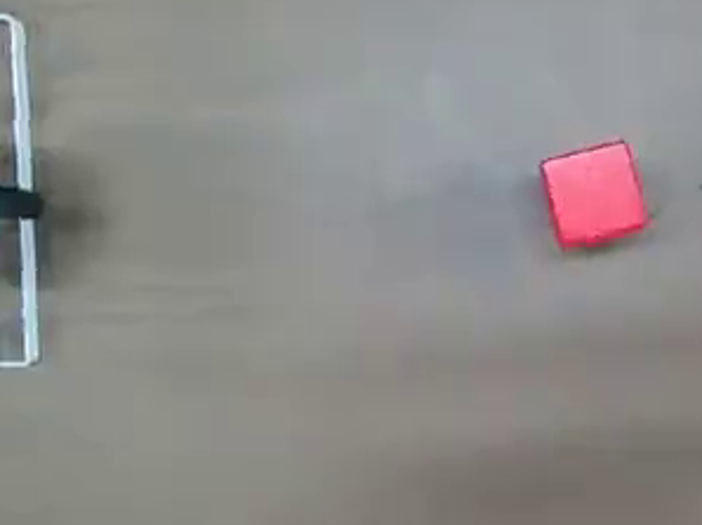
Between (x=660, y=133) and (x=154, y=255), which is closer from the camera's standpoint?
(x=660, y=133)

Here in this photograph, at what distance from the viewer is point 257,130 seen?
62.6cm

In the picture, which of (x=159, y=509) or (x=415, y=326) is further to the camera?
(x=159, y=509)

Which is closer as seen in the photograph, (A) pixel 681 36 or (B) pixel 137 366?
(A) pixel 681 36

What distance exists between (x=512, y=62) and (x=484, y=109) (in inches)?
1.37

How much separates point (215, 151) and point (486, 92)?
0.182 metres

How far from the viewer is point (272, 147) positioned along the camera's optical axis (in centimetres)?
62.5

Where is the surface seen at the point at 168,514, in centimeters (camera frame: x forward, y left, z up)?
(65.6, 12.7, -17.7)

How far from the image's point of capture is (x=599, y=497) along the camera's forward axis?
598 mm

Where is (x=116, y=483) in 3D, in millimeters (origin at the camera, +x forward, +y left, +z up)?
(662, 161, -156)

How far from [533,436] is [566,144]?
7.74 inches

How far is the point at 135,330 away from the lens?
65.2cm

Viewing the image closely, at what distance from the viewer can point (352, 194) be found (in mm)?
617

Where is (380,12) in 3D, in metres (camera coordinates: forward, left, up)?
(0.606, -0.021, 0.159)

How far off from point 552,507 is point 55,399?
0.351 m

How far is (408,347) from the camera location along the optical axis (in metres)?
0.616

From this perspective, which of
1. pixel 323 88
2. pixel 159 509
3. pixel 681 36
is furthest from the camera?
pixel 159 509

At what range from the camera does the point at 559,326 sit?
1.957ft

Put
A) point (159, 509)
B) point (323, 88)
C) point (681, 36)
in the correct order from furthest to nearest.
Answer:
point (159, 509), point (323, 88), point (681, 36)

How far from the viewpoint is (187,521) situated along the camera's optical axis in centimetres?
65.4

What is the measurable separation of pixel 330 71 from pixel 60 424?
0.306 meters

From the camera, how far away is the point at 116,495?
663 mm

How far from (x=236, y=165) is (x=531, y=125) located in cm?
19.5
